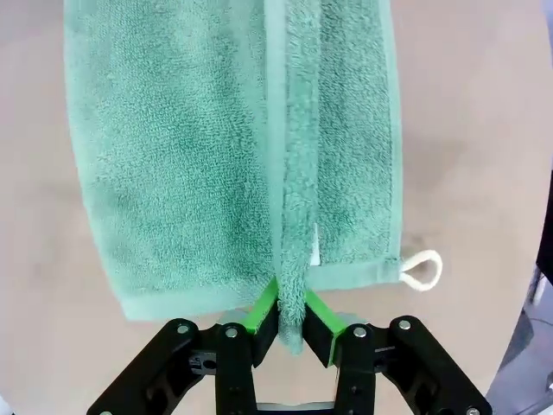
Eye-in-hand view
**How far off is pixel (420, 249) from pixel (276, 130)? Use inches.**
It's about 4.8 in.

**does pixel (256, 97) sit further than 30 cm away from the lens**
No

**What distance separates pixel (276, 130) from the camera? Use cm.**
Its depth is about 12.5 cm.

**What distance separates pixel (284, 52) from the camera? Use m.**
0.115 m, roughly.

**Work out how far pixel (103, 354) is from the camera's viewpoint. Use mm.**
Approximately 201 mm.

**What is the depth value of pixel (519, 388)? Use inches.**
Roughly 64.2 in.

